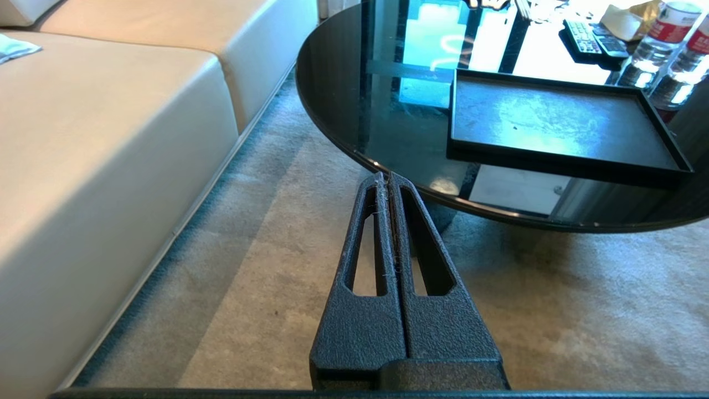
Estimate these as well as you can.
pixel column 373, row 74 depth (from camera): 0.750 m
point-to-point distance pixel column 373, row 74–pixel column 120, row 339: 0.815 m
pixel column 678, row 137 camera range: 0.616 m
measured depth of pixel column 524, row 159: 0.569 m
